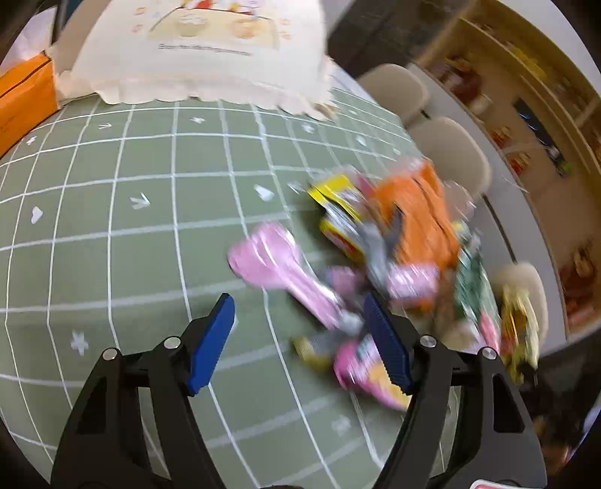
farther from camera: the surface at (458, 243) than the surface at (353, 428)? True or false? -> true
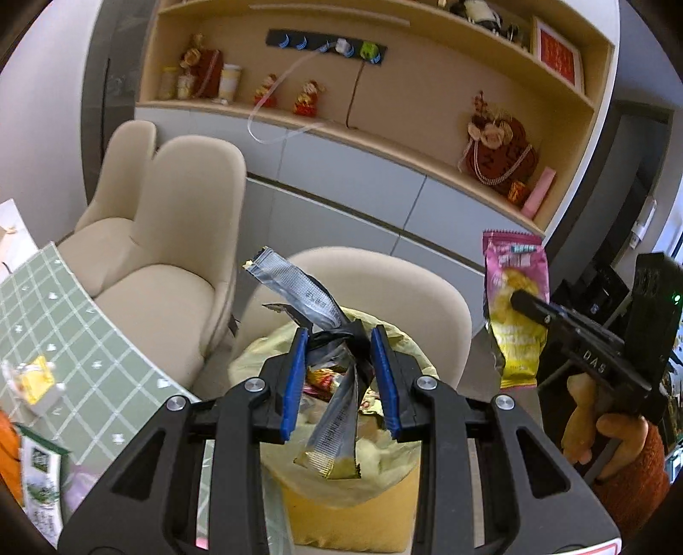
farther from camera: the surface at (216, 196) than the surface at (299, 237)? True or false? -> false
